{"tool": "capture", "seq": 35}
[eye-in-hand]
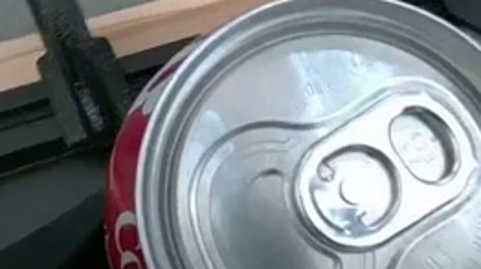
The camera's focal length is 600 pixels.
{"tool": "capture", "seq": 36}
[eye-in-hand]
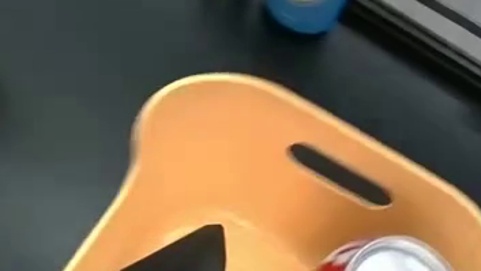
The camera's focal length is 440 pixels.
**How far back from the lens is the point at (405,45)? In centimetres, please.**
41.3 cm

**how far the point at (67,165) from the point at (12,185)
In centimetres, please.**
3.1 cm

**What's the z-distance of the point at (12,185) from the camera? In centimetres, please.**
28.7 cm

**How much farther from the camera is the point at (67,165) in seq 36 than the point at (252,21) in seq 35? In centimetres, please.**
22.1 cm

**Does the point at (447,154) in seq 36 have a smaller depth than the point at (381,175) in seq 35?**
No

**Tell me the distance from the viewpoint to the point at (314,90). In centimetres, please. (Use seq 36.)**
36.7 cm

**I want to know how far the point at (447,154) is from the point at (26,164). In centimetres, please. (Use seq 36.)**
31.5 cm

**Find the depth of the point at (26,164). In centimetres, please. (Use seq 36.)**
29.5 cm

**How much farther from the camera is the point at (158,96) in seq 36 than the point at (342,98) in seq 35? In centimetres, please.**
11.9 cm

